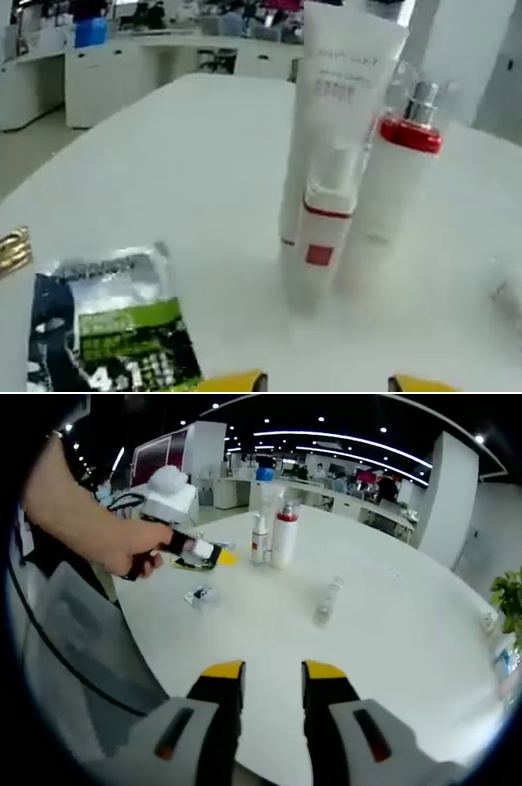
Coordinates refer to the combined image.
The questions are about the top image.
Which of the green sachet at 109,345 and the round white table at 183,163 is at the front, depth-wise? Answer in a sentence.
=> The green sachet at 109,345 and the round white table at 183,163 differ in depth, and the closer of them is the green sachet.
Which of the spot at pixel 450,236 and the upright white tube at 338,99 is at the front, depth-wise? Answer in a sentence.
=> The spot at pixel 450,236 and the upright white tube at 338,99 differ in depth, and the closer of them is the upright white tube at 338,99.
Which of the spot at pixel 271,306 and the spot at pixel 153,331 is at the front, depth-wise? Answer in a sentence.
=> The spot at pixel 271,306 and the spot at pixel 153,331 differ in depth, and the closer of them is the spot at pixel 153,331.
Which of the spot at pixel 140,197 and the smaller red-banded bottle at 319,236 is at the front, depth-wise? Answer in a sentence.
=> The spot at pixel 140,197 and the smaller red-banded bottle at 319,236 differ in depth, and the closer of them is the smaller red-banded bottle at 319,236.
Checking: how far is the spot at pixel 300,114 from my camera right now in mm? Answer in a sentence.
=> Along the camera's viewing axis, the spot at pixel 300,114 is 173mm out.
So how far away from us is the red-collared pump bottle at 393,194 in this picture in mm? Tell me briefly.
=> The depth of the red-collared pump bottle at 393,194 is 181mm.
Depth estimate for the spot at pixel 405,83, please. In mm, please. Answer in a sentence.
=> Looking through the camera, the spot at pixel 405,83 is about 159mm away.
